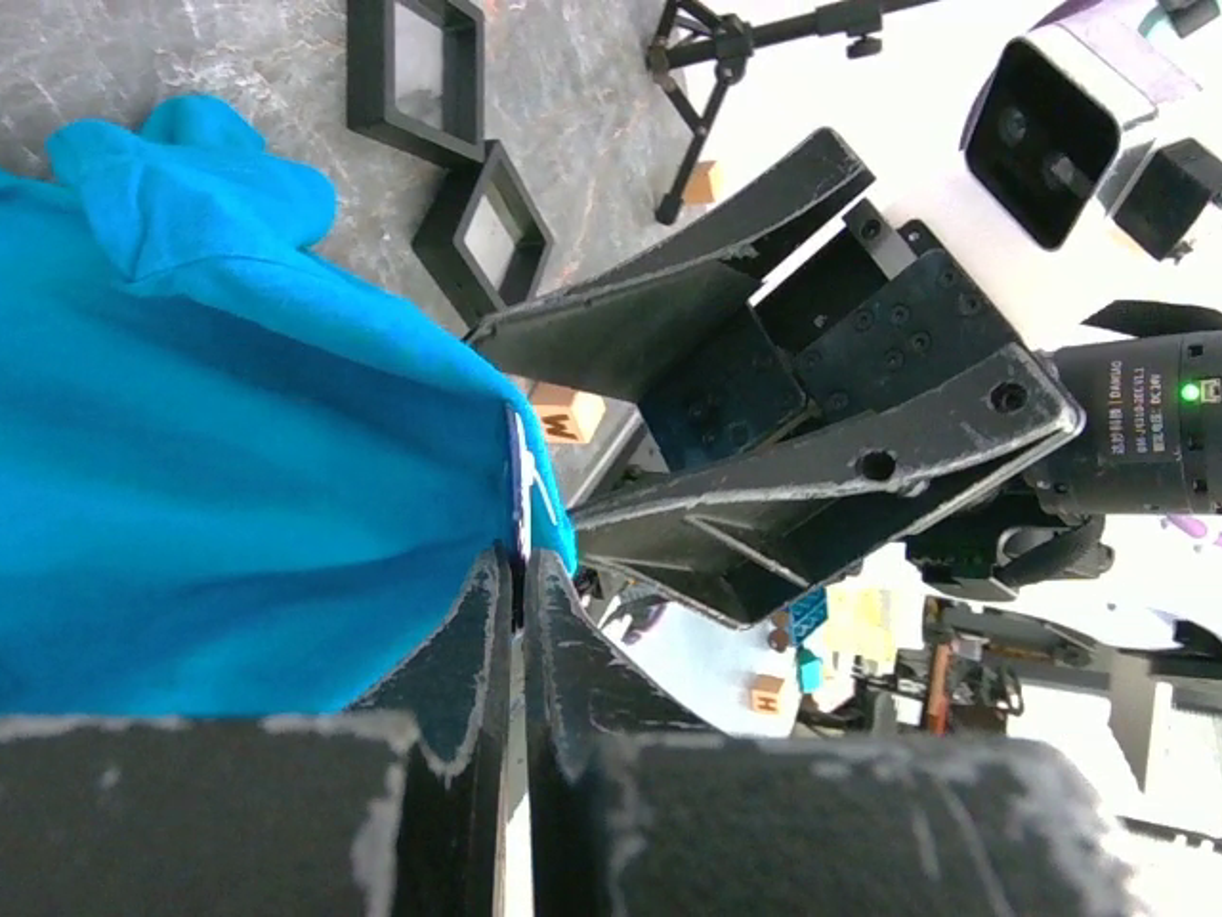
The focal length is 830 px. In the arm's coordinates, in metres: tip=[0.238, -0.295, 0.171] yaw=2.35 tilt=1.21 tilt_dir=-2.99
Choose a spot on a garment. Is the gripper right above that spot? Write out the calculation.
Garment: pixel (109, 457)
Where the gripper would land: (210, 535)
Gap right in the picture ~ -0.010 m
Gap up in the picture ~ 0.018 m
Picture right, in the arm's axes = (cos(yaw), sin(yaw)) = (cos(2.35), sin(2.35)) = (-0.703, 0.711)
Picture up, in the arm's axes = (-sin(yaw), cos(yaw)) = (-0.711, -0.703)
Move = gap right * picture right + gap up * picture up = -0.010 * (-0.703, 0.711) + 0.018 * (-0.711, -0.703) = (-0.006, -0.020) m
Target = tip + move = (0.238, -0.295) + (-0.006, -0.020) = (0.232, -0.315) m
Distance to move = sqrt((-0.006)**2 + (-0.020)**2) = 0.021 m
Lined up (within 0.02 m)? 0.021 >= 0.02, so no
